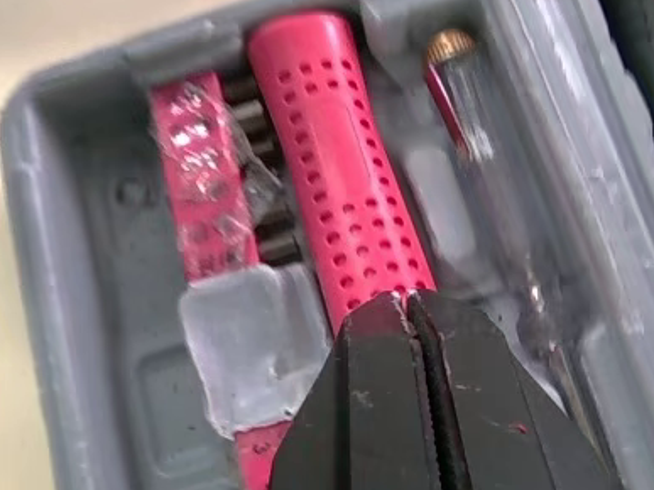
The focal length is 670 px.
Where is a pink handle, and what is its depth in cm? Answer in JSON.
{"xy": [330, 157], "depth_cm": 13.9}
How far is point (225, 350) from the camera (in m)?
0.135
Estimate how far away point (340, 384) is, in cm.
7.0
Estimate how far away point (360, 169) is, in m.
0.138
